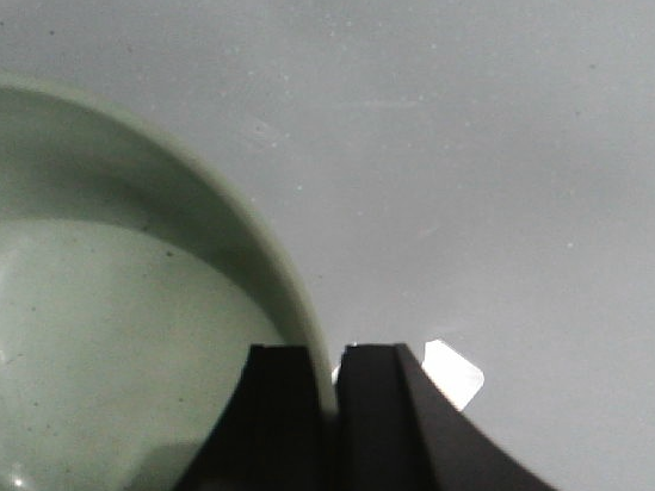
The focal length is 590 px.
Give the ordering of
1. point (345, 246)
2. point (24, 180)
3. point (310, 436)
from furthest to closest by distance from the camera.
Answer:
point (345, 246), point (24, 180), point (310, 436)

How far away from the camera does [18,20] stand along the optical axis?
0.154 meters

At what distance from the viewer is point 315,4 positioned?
15.0 cm

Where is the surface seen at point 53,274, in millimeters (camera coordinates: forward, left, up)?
(152, 71, -8)

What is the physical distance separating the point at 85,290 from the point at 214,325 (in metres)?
0.034

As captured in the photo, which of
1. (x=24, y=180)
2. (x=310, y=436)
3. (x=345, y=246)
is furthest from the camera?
(x=345, y=246)

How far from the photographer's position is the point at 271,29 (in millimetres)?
151

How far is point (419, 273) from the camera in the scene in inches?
6.37

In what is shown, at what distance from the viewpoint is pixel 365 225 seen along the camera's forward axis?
16.0 centimetres

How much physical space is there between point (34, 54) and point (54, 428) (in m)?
0.099

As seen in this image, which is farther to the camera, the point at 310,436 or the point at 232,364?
the point at 232,364

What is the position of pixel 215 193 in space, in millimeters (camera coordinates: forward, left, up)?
(152, 29, 13)

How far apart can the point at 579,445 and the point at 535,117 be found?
0.092 metres

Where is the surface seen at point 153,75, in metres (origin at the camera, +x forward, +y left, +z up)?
(0.154, 0.046, 0.045)

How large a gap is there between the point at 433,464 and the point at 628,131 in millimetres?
114

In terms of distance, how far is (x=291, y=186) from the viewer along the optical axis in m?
0.158

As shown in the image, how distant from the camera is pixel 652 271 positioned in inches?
6.22

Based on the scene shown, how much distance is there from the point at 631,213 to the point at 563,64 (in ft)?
0.140

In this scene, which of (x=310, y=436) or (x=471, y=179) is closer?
(x=310, y=436)

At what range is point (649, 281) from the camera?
15.8cm

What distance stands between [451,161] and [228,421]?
96 mm

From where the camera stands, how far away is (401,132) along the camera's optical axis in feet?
0.508
